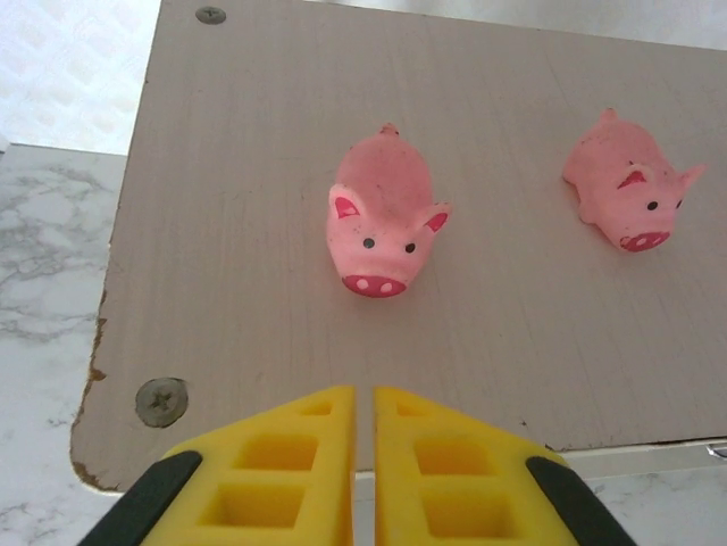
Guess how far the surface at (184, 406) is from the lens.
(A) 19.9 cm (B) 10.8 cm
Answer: (B)
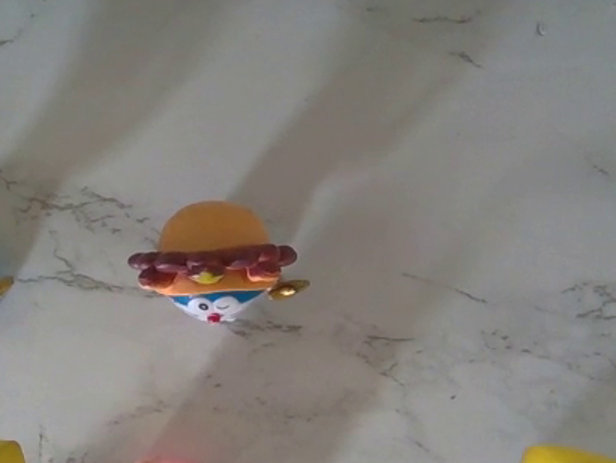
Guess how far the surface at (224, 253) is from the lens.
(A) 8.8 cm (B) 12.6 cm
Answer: (B)
